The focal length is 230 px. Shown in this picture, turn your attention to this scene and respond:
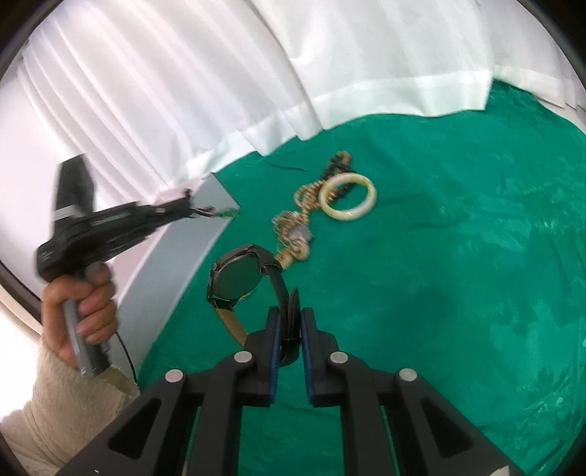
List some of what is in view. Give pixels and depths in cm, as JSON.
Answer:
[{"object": "watch", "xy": [238, 280], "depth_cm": 14.9}]

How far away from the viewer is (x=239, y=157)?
0.678 m

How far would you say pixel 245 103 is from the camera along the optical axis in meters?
0.485

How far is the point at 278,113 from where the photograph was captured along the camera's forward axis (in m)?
0.519

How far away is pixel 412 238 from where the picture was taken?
0.706ft

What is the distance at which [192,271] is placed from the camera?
1.308 feet

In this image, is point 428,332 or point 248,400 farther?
point 428,332

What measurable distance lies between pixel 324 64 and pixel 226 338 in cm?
55.9

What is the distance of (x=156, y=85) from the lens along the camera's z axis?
467mm

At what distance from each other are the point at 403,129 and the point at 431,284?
32.4 cm

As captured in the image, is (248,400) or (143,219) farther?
(143,219)

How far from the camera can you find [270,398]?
62mm

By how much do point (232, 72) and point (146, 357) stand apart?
2.190 feet

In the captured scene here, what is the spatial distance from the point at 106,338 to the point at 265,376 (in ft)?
0.669

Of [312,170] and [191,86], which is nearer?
[312,170]

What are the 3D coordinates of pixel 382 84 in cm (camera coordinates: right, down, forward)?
(20.5, -36.8, 35.9)

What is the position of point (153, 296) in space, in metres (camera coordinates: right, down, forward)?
(-0.239, 0.076, 0.340)

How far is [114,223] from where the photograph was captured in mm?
137
